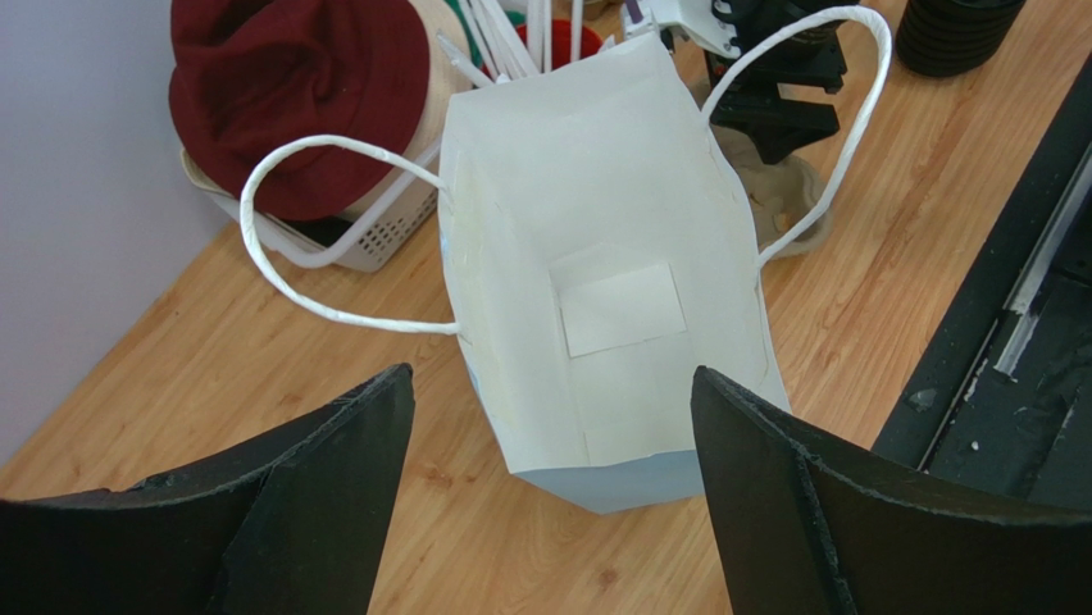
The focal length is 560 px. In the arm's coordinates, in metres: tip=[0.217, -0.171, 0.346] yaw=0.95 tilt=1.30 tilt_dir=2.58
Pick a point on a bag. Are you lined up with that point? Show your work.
Bag: at (608, 355)
Spot straight below the gripper: (644, 499)
Gap right in the picture ≈ -0.023 m
Gap up in the picture ≈ 0.118 m
Picture right, in the arm's axes = (cos(yaw), sin(yaw)) = (cos(0.95), sin(0.95)) = (0.582, 0.813)
Picture up, in the arm's axes = (-sin(yaw), cos(yaw)) = (-0.813, 0.582)
Move = gap right · picture right + gap up · picture up = -0.023 · (0.582, 0.813) + 0.118 · (-0.813, 0.582) = (-0.109, 0.050) m
Target = tip + move = (0.217, -0.171) + (-0.109, 0.050) = (0.108, -0.121) m
Length of the move = √((-0.109)² + 0.050²) = 0.120 m
Lined up (within 0.02 m)? 0.120 ≥ 0.02, so no
